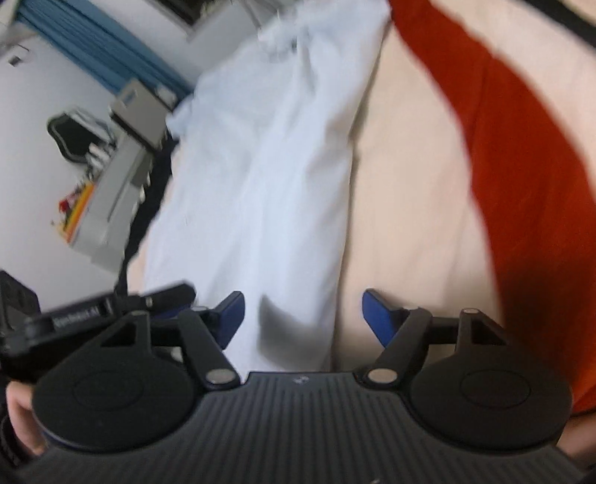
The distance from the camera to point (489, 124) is 6.2 in.
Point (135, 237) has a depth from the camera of 18.0 in.
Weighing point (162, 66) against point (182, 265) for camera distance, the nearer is point (182, 265).
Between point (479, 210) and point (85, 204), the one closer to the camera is point (479, 210).
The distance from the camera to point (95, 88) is 56.9 in.
